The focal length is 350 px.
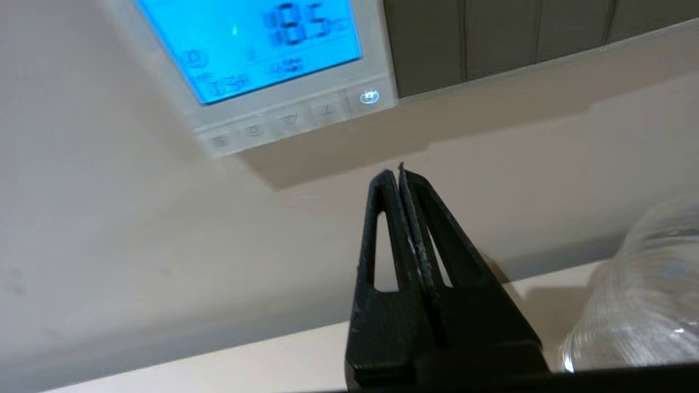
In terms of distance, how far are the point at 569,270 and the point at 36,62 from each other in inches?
13.36

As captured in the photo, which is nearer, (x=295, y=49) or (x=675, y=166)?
(x=295, y=49)

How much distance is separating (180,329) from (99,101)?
230 mm

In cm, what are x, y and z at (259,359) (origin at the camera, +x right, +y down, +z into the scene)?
(-7.5, 13.0, 28.4)

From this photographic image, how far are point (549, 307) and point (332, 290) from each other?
165 millimetres

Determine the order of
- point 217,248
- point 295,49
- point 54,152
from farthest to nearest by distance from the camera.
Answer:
point 217,248
point 54,152
point 295,49

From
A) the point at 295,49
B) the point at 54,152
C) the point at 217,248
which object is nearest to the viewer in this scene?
the point at 295,49

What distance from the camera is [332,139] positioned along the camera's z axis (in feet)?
0.627

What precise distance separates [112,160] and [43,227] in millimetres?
80

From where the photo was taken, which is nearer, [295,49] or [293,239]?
[295,49]

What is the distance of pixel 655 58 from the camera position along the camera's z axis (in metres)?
0.173

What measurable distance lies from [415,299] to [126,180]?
0.190 m

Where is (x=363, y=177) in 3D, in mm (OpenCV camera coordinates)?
(7, -13, 213)

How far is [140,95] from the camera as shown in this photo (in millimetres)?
165

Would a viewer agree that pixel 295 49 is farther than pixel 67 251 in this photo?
No

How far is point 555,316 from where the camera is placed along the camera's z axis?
0.245 metres

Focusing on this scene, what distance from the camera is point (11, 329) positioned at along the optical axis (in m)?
0.294

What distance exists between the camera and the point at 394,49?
5.10 inches

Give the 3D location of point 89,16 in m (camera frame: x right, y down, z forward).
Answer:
(-0.107, -0.074, 0.141)

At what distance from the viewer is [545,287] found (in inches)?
10.22

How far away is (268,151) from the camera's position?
0.194 m

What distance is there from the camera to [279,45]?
12.1 cm

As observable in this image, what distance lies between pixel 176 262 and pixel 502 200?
0.768 feet
